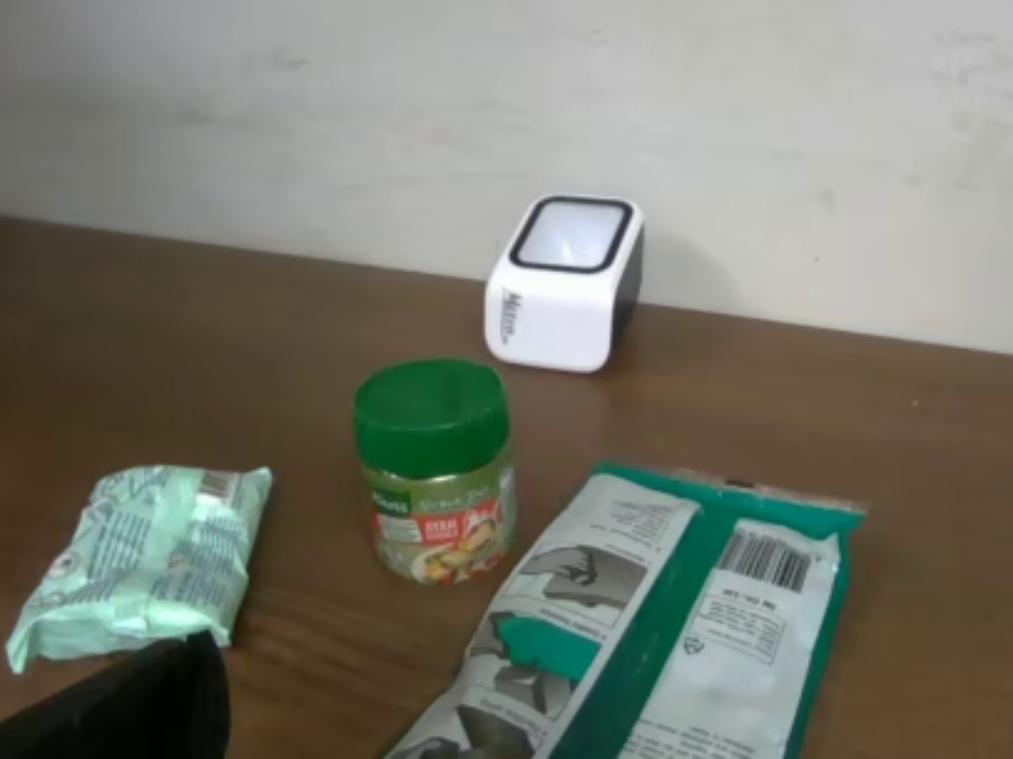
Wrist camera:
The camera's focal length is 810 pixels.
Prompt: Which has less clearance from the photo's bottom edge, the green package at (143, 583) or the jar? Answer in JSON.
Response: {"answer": "the green package"}

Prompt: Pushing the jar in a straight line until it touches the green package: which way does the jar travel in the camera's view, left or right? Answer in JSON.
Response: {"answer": "left"}

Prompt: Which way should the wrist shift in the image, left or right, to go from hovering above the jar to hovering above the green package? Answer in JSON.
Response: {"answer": "left"}

